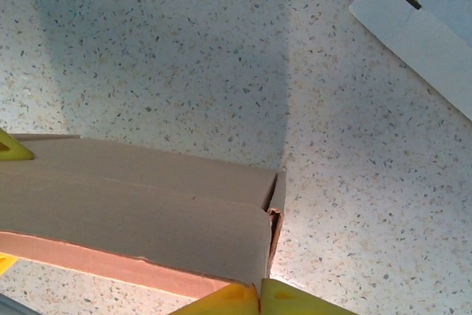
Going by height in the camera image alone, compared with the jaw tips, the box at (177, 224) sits higher.
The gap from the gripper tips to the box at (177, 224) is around 3.5 cm.
